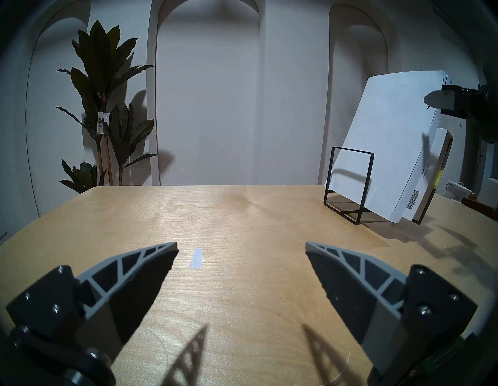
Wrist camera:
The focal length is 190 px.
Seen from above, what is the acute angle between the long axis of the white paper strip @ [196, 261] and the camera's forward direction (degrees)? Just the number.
4
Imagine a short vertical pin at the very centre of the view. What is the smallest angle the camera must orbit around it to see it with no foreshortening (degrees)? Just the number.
18
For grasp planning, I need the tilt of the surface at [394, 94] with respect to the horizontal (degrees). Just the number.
72
